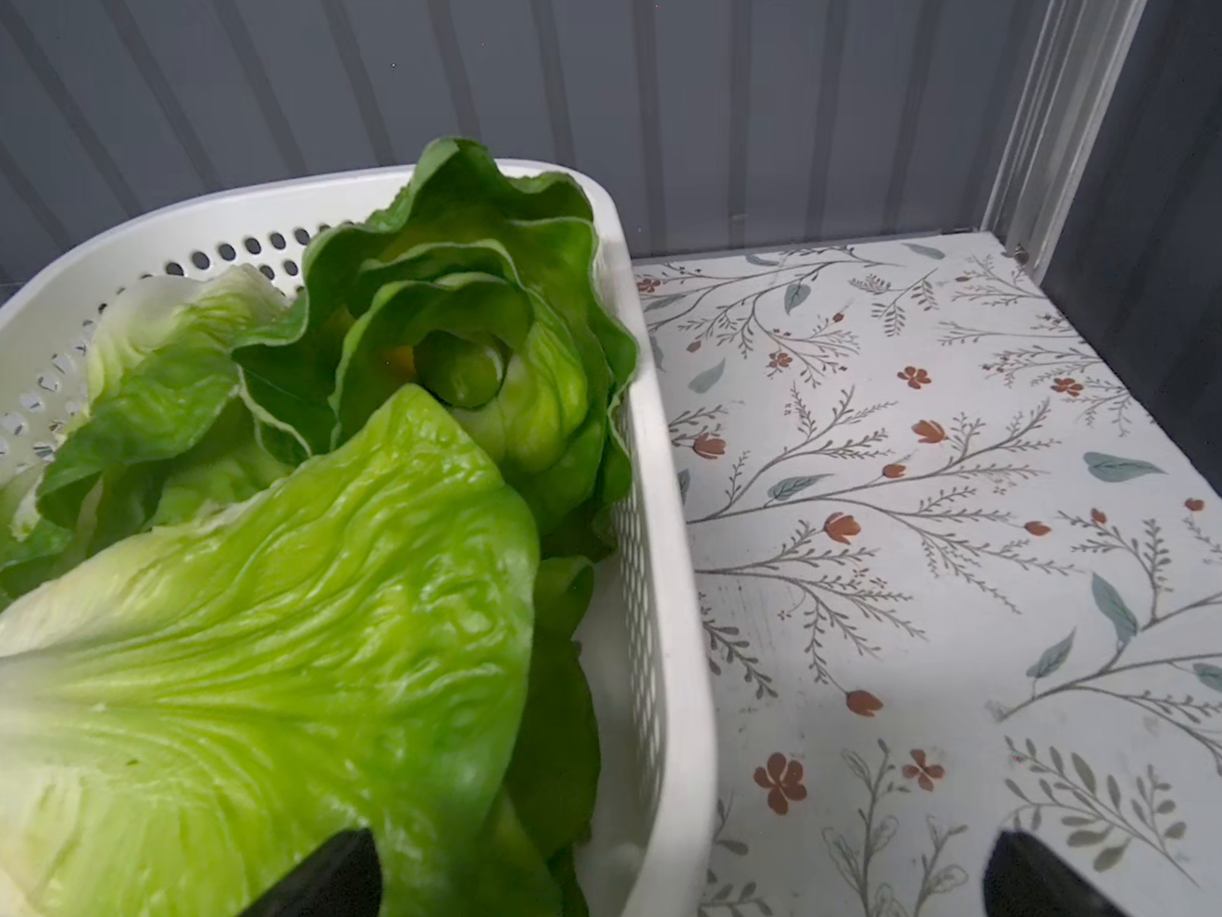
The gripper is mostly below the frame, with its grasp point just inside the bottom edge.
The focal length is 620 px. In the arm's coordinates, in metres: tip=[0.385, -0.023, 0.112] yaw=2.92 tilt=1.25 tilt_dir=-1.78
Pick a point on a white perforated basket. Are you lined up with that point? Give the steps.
White perforated basket: at (672, 641)
Spot straight below the gripper: (694, 900)
Offset right in the picture: about -0.005 m
Offset up in the picture: about 0.046 m
Picture right, in the arm's axes = (cos(yaw), sin(yaw)) = (cos(2.92), sin(2.92)) = (-0.976, 0.220)
Picture up, in the arm's axes = (-sin(yaw), cos(yaw)) = (-0.220, -0.976)
Move = offset right * picture right + offset up * picture up = -0.005 * (-0.976, 0.220) + 0.046 * (-0.220, -0.976) = (-0.005, -0.046) m
Goal = tip + move = (0.385, -0.023) + (-0.005, -0.046) = (0.380, -0.069) m
Distance to move = sqrt((-0.005)^2 + (-0.046)^2) = 0.046 m
Lined up (within 0.02 m)? 0.046 >= 0.02, so no
